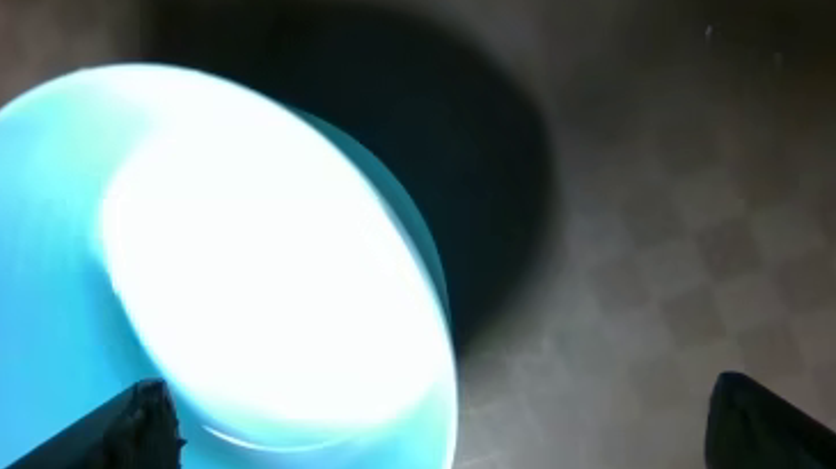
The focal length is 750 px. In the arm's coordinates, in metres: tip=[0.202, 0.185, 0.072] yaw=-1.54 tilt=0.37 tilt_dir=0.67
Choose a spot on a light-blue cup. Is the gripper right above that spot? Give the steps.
Light-blue cup: pixel (28, 351)
Where the gripper would land: (507, 271)
Error right in the picture ≈ -0.113 m
Error up in the picture ≈ -0.021 m
Picture right, in the arm's axes = (cos(yaw), sin(yaw)) = (cos(-1.54), sin(-1.54)) = (0.031, -1.000)
Picture up, in the arm's axes = (-sin(yaw), cos(yaw)) = (1.000, 0.031)
Move = error right × picture right + error up × picture up = -0.113 × (0.031, -1.000) + (-0.021) × (1.000, 0.031) = (-0.025, 0.112) m
Target = tip + move = (0.202, 0.185) + (-0.025, 0.112) = (0.177, 0.297) m
Distance to move = √((-0.025)² + 0.112²) = 0.115 m
Lined up (within 0.02 m)? 0.115 ≥ 0.02, so no
